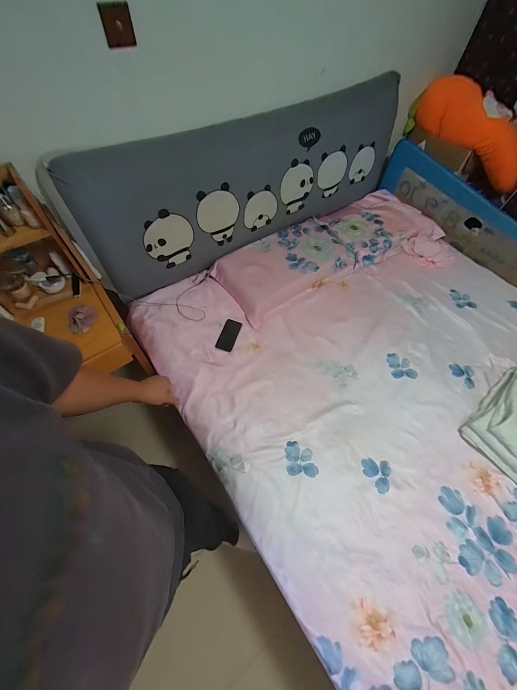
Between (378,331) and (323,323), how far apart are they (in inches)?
10.20

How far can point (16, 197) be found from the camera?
0.87m

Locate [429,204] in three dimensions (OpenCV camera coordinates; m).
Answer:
(1.031, -0.847, 1.669)

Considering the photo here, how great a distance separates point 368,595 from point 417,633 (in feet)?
0.48

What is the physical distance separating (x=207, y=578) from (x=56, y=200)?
5.699 ft

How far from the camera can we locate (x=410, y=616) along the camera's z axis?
800 millimetres

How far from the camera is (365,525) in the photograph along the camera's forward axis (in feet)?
2.98

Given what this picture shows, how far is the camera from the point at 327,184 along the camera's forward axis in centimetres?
153.9

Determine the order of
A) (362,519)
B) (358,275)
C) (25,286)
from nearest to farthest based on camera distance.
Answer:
(362,519) < (25,286) < (358,275)

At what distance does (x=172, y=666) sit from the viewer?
3.570 feet

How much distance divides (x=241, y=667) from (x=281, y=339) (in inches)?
51.46

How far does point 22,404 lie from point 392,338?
4.419 ft

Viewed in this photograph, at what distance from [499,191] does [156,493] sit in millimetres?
2452

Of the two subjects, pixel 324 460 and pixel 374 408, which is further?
pixel 374 408

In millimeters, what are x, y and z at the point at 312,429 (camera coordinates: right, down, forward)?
(206, 326, 1067)

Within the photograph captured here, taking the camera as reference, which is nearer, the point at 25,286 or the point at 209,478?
the point at 25,286

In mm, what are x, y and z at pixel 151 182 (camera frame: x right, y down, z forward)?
(-379, -576, 985)

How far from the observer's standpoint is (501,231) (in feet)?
4.79

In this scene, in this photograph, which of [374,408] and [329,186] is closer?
[374,408]

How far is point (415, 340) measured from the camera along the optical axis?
130.1 centimetres

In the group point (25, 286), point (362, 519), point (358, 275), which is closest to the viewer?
point (362, 519)

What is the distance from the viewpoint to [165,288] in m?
1.39

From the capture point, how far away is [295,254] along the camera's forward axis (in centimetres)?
144.1
